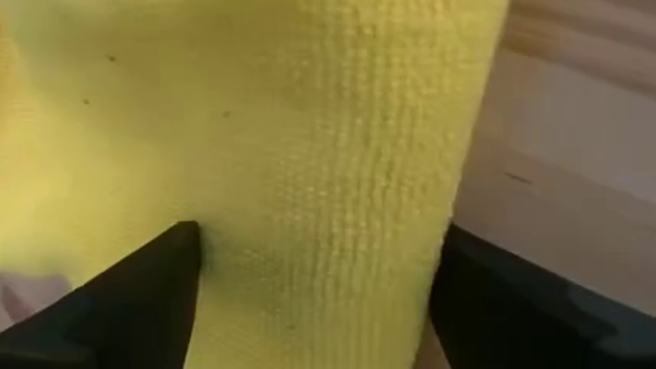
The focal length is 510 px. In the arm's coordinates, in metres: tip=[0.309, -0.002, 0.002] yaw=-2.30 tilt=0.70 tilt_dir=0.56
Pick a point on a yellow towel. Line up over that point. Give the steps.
Yellow towel: at (215, 59)
Going straight down, the gripper lands at: (316, 242)
Gap right in the picture ≈ -0.012 m
Gap up in the picture ≈ 0.039 m
Picture right, in the arm's axes = (cos(yaw), sin(yaw)) = (cos(-2.30), sin(-2.30)) = (-0.666, -0.746)
Picture up, in the arm's axes = (-sin(yaw), cos(yaw)) = (0.746, -0.666)
Move = gap right × picture right + gap up × picture up = -0.012 × (-0.666, -0.746) + 0.039 × (0.746, -0.666) = (0.037, -0.017) m
New position = tip + move = (0.309, -0.002) + (0.037, -0.017) = (0.346, -0.019) m
Length of the move = √(0.037² + (-0.017)²) = 0.041 m
Already lined up (within 0.02 m)? 0.041 ≥ 0.02, so no
